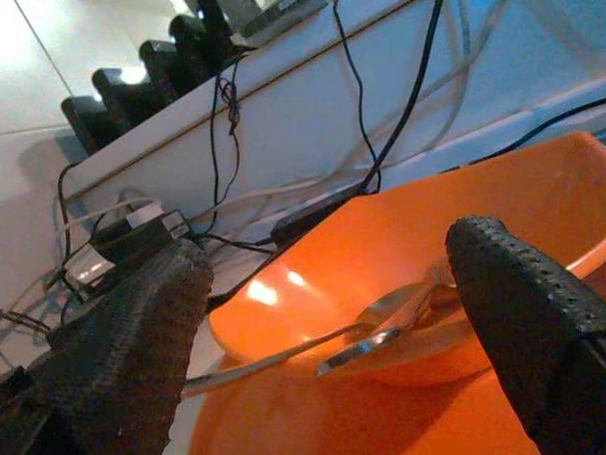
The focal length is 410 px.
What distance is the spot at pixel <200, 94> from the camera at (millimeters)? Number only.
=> 531
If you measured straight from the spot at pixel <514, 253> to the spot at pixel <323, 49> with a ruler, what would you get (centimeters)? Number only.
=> 44.7
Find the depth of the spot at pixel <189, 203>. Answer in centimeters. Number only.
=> 61.9
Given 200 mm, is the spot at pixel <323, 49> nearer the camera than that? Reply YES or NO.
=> NO.
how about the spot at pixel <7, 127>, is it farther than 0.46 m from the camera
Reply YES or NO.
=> YES.
